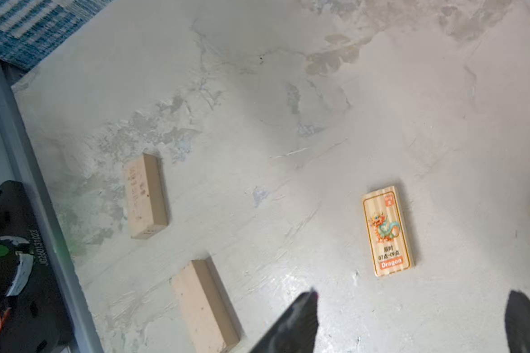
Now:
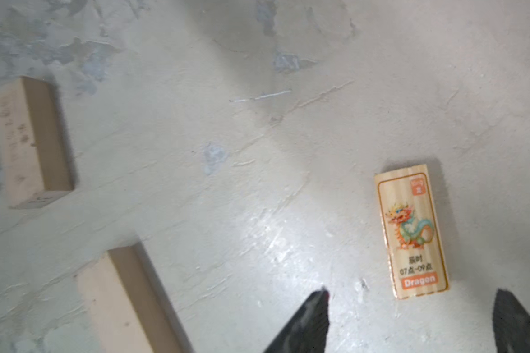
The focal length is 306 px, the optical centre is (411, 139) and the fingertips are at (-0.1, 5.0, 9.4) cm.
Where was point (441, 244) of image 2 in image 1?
[405, 237]
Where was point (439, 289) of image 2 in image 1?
[404, 267]
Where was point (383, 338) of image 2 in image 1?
[370, 311]
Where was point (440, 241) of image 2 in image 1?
[404, 235]
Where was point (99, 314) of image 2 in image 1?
[184, 303]
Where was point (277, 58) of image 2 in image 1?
[300, 128]
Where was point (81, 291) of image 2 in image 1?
[174, 288]
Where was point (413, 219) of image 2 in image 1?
[386, 222]
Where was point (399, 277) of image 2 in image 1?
[378, 261]
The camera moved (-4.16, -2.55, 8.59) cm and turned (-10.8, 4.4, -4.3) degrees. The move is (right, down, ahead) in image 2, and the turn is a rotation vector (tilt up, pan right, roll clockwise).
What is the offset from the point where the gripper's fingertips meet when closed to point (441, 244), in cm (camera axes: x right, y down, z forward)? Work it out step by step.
Match in image 1: (405, 237)
Lens distortion: small
Without the rotation = (405, 237) rotated by (10.8, -4.4, 4.3) degrees = (377, 175)
Disparity in y = 175 - 244 = -69 px
Pixels from centre = 175 - 139 = 36 px
Depth = (focal length × move down - pixels from centre × move ahead) / disparity = (306 × (-2.55) - 36 × 8.59) / (-69) = (-780.3 - 309.24) / (-69) = -1089.54 / (-69) = 15.8 cm
Right of the camera ≈ 1.6 cm
Down from the camera ≈ 5.1 cm
From the fingertips = (right, down, depth) - fingertips = (1.6, 5.1, 15.8) - (-0.1, 5.0, 9.4) = (1.7, 0.1, 6.4) cm
Would closing now pinch that exact spot? no
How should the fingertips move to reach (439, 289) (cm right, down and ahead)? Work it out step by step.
Match in image 1: (404, 267)
Lens distortion: small
Without the rotation = (404, 267) rotated by (10.8, -4.4, 4.3) degrees = (374, 202)
Disparity in y = 202 - 289 = -87 px
Pixels from centre = 202 - 139 = 63 px
Depth = (focal length × move down - pixels from centre × move ahead) / disparity = (306 × (-2.55) - 63 × 8.59) / (-87) = (-780.3 - 541.17) / (-87) = -1321.47 / (-87) = 15.2 cm
Right of the camera ≈ 1.4 cm
Down from the camera ≈ 7.0 cm
From the fingertips = (right, down, depth) - fingertips = (1.4, 7.0, 15.2) - (-0.1, 5.0, 9.4) = (1.5, 2.0, 5.8) cm
Would closing now pinch that exact spot? no
